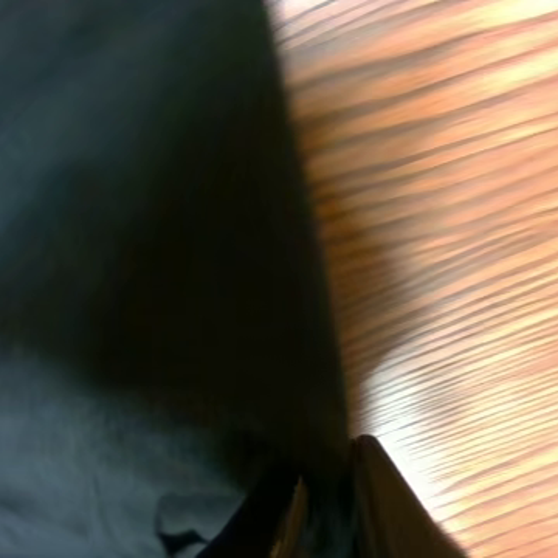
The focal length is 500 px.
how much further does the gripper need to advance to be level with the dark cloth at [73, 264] In the gripper's forward direction, the gap from the tips to the dark cloth at [73, 264] measures 7.0 cm.
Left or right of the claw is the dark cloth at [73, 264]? With respect to the fingers, the dark cloth at [73, 264] is located on the left.
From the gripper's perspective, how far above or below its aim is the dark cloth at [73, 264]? In the gripper frame, the vertical correction needed to align with the dark cloth at [73, 264] is 1.0 cm up.
